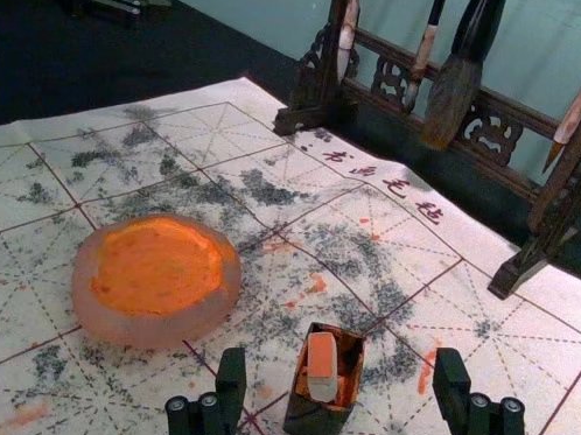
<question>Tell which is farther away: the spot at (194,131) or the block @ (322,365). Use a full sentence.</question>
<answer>Depth comparison of the spot at (194,131) and the block @ (322,365): the farther is the spot at (194,131).</answer>
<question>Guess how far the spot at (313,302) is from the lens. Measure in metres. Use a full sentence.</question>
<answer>Judging by eye, the spot at (313,302) is 0.276 meters from the camera.</answer>
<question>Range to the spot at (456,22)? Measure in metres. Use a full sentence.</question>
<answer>In camera coordinates, the spot at (456,22) has a depth of 0.443 meters.</answer>
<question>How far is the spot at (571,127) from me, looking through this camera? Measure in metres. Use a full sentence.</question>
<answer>Looking through the camera, the spot at (571,127) is about 0.269 meters away.</answer>
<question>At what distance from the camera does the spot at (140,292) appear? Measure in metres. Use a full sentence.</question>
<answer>The scene depth at the spot at (140,292) is 0.256 meters.</answer>
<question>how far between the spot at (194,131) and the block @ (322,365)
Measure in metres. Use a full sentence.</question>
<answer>In the real scene, the spot at (194,131) and the block @ (322,365) are separated by 0.316 meters, point to point.</answer>
